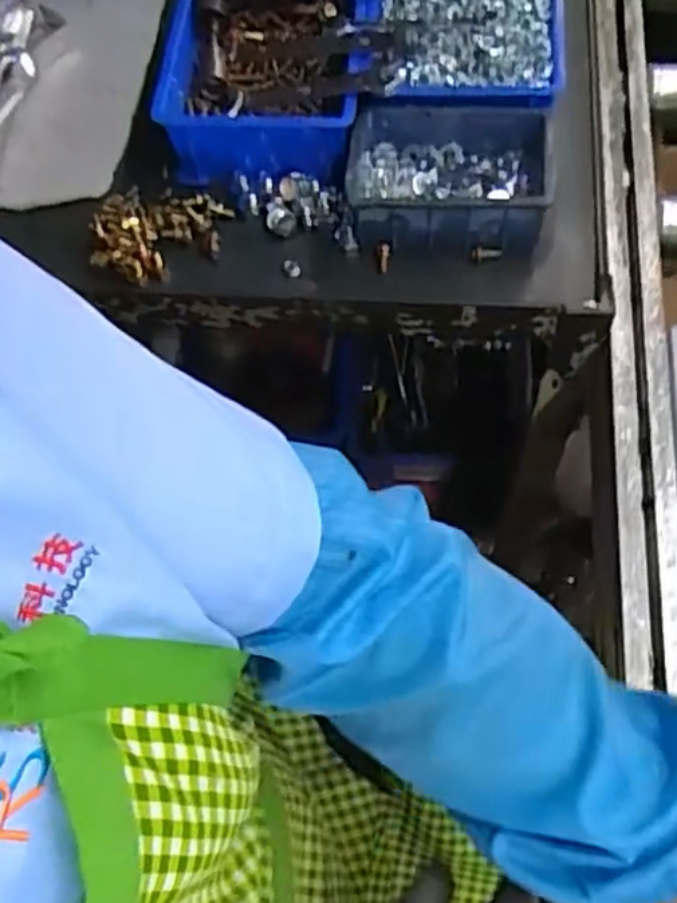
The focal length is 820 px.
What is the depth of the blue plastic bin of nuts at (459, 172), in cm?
60.5
